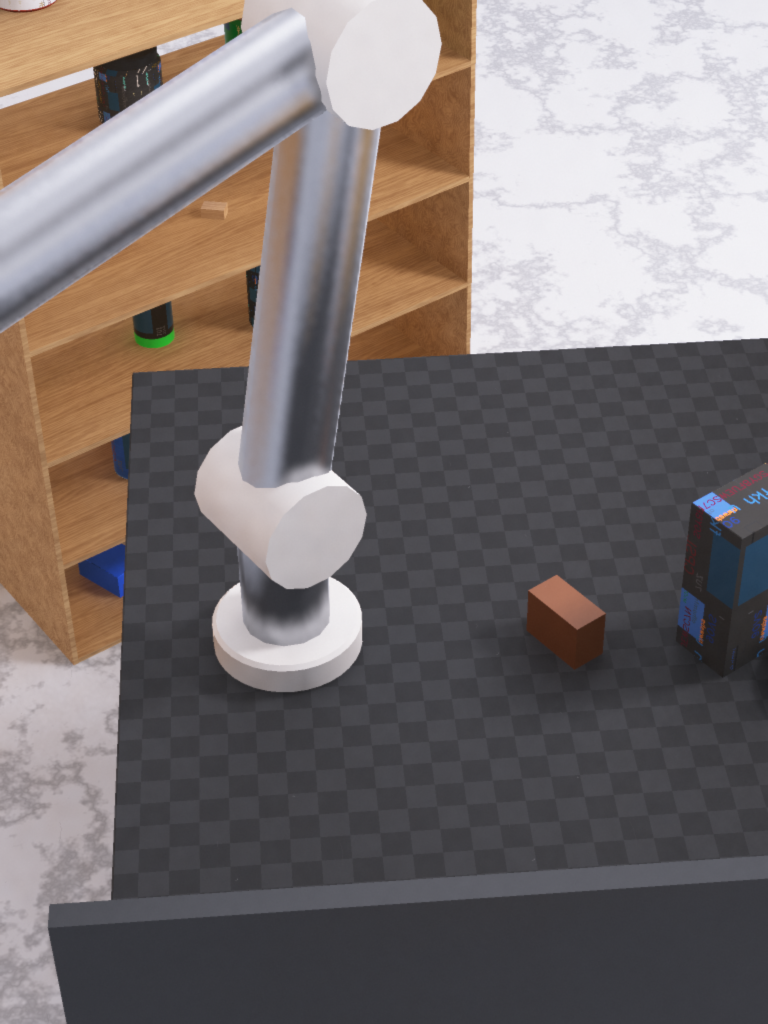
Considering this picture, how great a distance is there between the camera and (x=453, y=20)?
2605 millimetres

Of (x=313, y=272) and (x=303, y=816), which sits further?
(x=303, y=816)

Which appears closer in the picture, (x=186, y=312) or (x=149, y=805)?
(x=149, y=805)

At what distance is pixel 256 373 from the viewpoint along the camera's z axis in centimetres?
166.1

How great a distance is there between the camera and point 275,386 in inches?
65.01

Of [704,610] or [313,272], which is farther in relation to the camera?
[704,610]

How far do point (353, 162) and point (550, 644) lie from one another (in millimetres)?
541

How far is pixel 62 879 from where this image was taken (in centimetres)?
245.4

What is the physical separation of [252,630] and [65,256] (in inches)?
21.18

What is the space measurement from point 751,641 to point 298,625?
42.3 centimetres

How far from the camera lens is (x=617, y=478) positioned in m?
2.057

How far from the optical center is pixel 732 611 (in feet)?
5.814

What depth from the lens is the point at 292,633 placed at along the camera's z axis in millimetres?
1809

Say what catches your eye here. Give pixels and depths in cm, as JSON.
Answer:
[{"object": "box", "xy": [727, 575], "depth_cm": 175.5}]

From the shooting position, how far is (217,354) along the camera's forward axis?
2.704m

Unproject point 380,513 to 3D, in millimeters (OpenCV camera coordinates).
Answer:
(-4, 2, 2018)

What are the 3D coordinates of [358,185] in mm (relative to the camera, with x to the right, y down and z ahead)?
(-20, -261, 1557)

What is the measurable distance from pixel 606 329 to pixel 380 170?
75.8 centimetres
